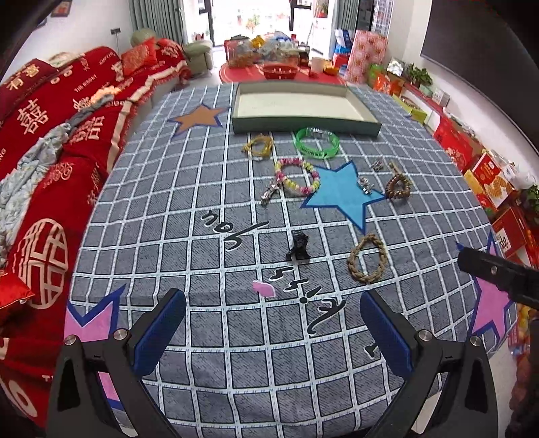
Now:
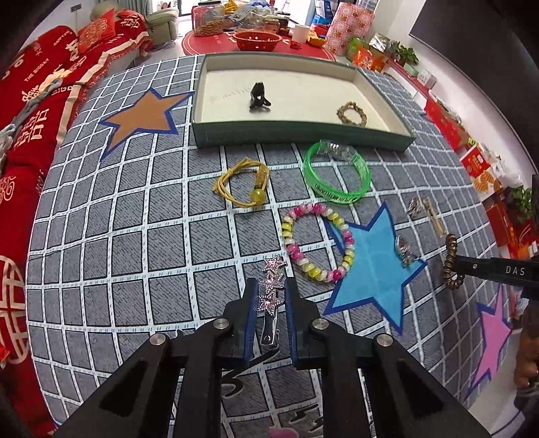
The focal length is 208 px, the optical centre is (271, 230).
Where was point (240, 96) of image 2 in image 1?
[261, 108]
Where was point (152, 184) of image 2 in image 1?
[206, 148]
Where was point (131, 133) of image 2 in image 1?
[191, 126]
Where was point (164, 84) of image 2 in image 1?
[212, 101]
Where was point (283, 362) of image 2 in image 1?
[271, 230]
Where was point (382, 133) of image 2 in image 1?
[351, 121]
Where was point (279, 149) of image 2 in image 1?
[283, 134]
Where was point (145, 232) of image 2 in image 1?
[200, 167]
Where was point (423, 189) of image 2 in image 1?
[390, 156]
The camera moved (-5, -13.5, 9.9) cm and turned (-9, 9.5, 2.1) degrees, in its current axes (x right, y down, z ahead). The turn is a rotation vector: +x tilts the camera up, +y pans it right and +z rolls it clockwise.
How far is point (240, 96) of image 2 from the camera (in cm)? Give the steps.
In image 1: (261, 108)
Lens distortion: too large to triangulate
Depth ~ 23.6 cm
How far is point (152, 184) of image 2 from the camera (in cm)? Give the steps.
In image 1: (206, 148)
Lens distortion: too large to triangulate
Depth ~ 17.3 cm
